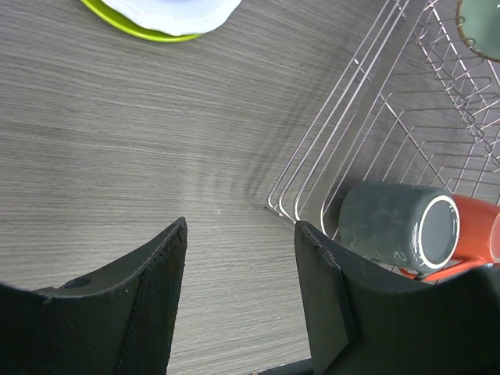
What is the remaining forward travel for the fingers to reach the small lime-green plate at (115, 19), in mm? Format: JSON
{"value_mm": 159}
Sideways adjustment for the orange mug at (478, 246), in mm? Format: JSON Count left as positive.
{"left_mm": -239}
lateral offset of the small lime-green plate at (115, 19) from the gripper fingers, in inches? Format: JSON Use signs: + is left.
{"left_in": 3.8}
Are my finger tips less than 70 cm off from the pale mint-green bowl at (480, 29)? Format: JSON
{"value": true}
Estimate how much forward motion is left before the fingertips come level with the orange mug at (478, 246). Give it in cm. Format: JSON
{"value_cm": 7.1}
